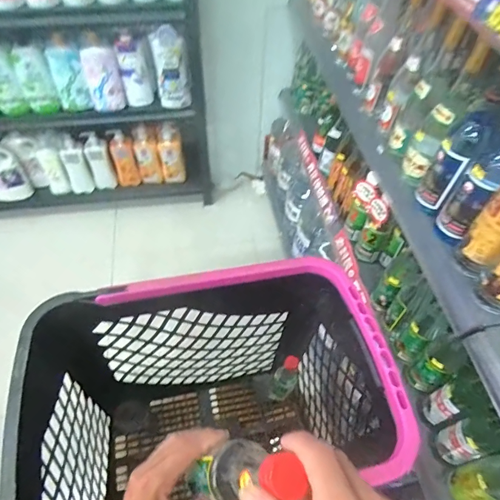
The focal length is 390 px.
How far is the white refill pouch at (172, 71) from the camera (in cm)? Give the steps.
Edges: (163, 24), (178, 109)
Real span ≈ 29.5 cm
Apparent span = √((178 - 163)² + (109 - 24)²) = 86 px
Distance = focal length · real span / apparent span = 390 · 29.5 / 86 = 133.8 cm
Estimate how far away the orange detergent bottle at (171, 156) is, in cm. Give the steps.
Edges: (166, 121), (175, 182)
Real span ≈ 26.0 cm
Apparent span = √((175 - 166)² + (182 - 121)²) = 62 px
Distance = focal length · real span / apparent span = 390 · 26.0 / 62 = 163.5 cm
